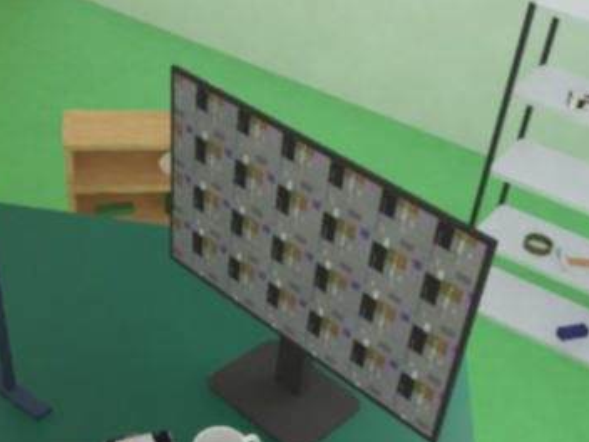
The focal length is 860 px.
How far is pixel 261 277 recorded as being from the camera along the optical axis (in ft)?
4.342

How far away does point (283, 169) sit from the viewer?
1.200 m

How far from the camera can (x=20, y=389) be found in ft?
4.413

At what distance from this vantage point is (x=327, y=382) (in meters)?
1.426

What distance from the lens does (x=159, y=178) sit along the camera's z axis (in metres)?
2.413

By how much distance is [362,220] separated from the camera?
1.127 metres

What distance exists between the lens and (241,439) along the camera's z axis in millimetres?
1189

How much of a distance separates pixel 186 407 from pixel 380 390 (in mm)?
334

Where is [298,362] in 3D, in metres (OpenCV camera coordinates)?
(0.007, 0.225, 1.354)

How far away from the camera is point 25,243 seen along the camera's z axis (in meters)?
1.680

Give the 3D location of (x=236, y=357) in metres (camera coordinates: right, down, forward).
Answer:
(-0.100, 0.236, 1.471)

